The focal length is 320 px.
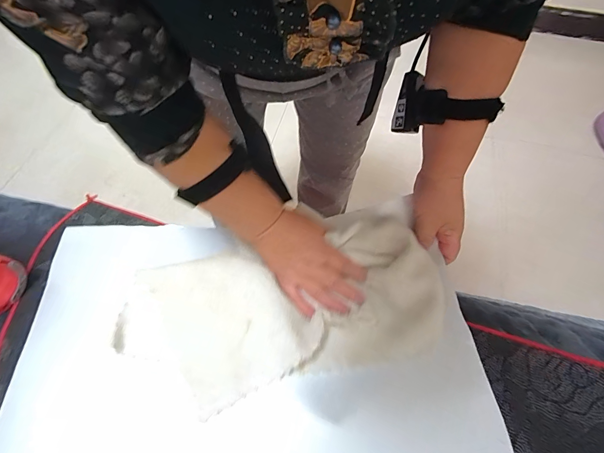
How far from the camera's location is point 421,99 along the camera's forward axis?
0.379m

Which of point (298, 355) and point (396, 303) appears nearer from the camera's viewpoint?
point (298, 355)

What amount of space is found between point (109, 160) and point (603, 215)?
1754 millimetres

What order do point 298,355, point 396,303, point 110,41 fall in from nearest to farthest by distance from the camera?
point 110,41 → point 298,355 → point 396,303

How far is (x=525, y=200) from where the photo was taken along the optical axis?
1.466 m

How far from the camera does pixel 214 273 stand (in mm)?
364

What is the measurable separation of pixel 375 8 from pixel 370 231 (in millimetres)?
246

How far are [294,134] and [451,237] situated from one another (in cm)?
38.5

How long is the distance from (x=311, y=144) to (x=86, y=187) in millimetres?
911

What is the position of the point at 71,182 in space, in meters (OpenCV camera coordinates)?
(-0.798, -0.151, 1.116)

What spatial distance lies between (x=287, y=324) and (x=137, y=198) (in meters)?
0.903

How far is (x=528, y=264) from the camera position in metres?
1.278

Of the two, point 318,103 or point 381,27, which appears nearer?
point 381,27

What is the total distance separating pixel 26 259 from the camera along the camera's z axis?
15.79 inches

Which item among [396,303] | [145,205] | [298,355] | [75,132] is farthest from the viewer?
[75,132]

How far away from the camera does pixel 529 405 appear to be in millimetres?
324

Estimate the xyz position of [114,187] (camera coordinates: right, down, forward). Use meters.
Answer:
(-0.638, -0.132, 1.096)

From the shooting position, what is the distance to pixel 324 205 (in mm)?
749

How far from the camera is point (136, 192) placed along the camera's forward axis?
1059 millimetres

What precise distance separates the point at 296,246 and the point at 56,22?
0.267 m

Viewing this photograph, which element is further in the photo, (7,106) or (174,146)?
(7,106)

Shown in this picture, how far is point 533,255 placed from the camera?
50.50 inches

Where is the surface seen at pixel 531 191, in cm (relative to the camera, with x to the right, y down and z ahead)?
(104.6, -15.9, 146.4)
